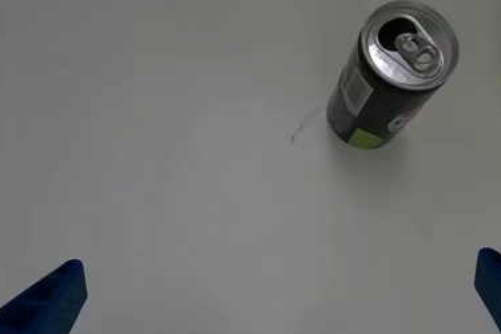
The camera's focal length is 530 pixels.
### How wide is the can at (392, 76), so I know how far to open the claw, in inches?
2.0 inches.

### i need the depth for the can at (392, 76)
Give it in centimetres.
26.5 centimetres.

